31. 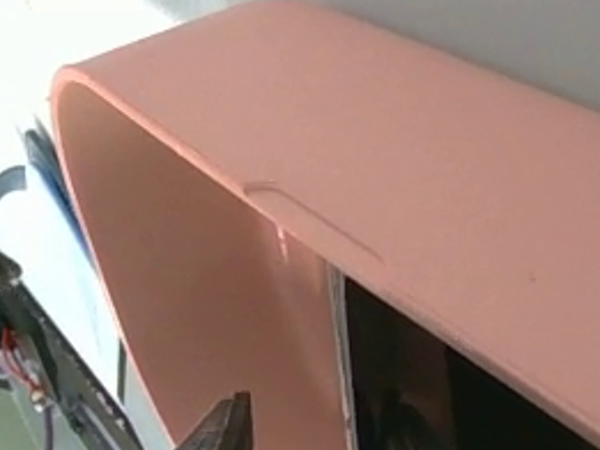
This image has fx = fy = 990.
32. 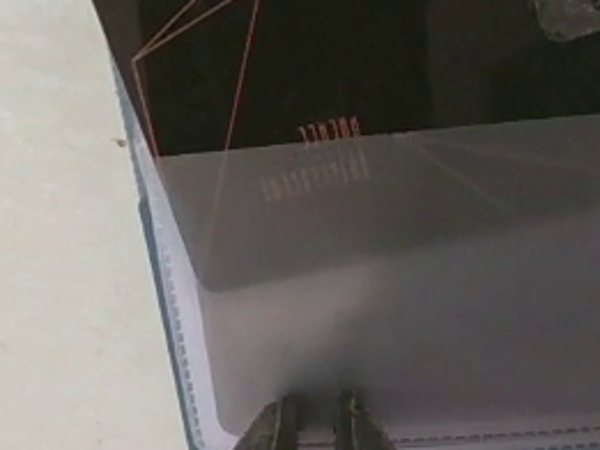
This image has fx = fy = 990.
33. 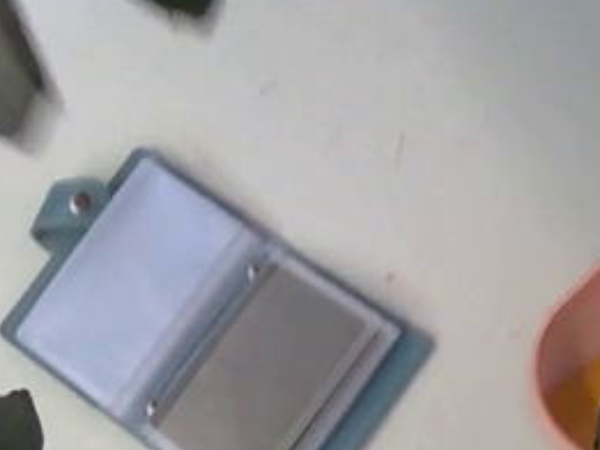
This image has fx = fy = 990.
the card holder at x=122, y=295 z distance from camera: 42.3 centimetres.
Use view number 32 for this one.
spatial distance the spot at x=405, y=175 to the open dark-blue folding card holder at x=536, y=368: 3.6 centimetres.
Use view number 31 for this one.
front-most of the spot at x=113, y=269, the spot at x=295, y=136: The spot at x=295, y=136.
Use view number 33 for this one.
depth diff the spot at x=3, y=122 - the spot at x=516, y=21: -27.4 centimetres.
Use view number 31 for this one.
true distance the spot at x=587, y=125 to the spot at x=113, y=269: 10.8 centimetres.
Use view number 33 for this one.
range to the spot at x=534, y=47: 44.6 centimetres.
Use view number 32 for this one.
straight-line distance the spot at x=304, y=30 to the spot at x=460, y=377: 5.6 centimetres.
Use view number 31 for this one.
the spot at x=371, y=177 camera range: 10.1 centimetres.
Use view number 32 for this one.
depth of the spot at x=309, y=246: 14.0 centimetres.
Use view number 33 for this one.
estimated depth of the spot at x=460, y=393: 40.1 centimetres.
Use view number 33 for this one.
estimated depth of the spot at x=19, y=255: 45.0 centimetres.
